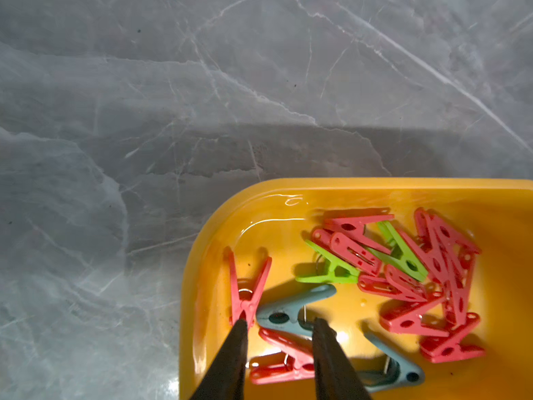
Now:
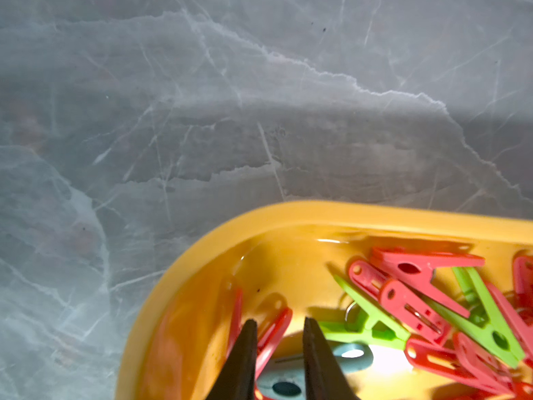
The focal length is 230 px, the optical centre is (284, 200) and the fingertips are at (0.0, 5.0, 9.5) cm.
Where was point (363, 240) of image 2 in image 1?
[318, 215]
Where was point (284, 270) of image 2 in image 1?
[272, 237]
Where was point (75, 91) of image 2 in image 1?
[116, 105]
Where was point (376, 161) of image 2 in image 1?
[326, 173]
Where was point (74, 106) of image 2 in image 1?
[113, 115]
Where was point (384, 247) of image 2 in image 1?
[332, 216]
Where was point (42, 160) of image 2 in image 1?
[83, 152]
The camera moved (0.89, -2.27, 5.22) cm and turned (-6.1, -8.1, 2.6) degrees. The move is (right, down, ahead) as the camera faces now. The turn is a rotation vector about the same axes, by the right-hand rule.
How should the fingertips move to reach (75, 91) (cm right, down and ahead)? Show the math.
Match in image 1: (116, 105)
Lens distortion: small
With the camera's turn undone = (116, 105) rotated by (6.1, 8.1, -2.6) degrees = (151, 92)
Disparity in x = 151 - 75 = 76 px
Pixels from centre = 151 - 284 = -133 px
Depth = (focal length × move right - pixels from centre × move ahead) / disparity = (230 × 0.89 - (-133) × 5.22) / 76 = (204.7 - (-694.26)) / 76 = 898.96 / 76 = 11.8 cm
Right of the camera ≈ -10.7 cm
Down from the camera ≈ -5.3 cm
Offset = (right, down, depth) - fingertips = (-10.7, -5.3, 11.8) - (0.0, 5.0, 9.5) = (-10.7, -10.3, 2.3) cm
Between the fingers? no
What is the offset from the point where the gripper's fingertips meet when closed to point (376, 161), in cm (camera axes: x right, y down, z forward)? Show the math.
Match in image 1: (326, 173)
Lens distortion: small
With the camera's turn undone = (326, 173) rotated by (6.1, 8.1, -2.6) degrees = (360, 143)
Disparity in y = 143 - 161 = -18 px
Pixels from centre = 143 - 200 = -57 px
Depth = (focal length × move down - pixels from centre × move ahead) / disparity = (230 × (-2.27) - (-57) × 5.22) / (-18) = (-522.1 - (-297.54)) / (-18) = -224.56 / (-18) = 12.5 cm
Right of the camera = (x - centre x) × depth / focal length = (376 - 284) × 12.5 / 230 = 5.0 cm
Down from the camera = (y - centre y) × depth / focal length = (161 - 200) × 12.5 / 230 = -2.1 cm
Offset = (right, down, depth) - fingertips = (5.0, -2.1, 12.5) - (0.0, 5.0, 9.5) = (5.0, -7.1, 3.0) cm
Between the fingers? no
